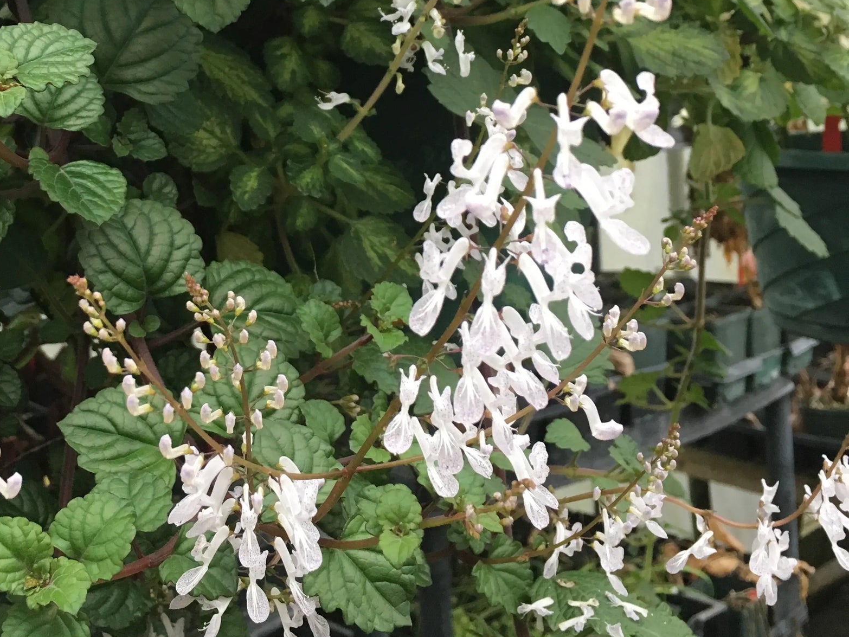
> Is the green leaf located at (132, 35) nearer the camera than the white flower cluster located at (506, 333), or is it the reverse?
the white flower cluster
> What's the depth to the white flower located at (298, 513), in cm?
40.6 cm
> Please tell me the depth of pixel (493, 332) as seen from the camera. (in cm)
36.7 cm
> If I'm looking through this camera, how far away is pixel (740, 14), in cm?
74.9 cm
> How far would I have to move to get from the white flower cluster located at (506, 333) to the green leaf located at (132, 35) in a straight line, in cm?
21.2 cm
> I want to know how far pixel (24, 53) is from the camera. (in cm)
46.0 cm
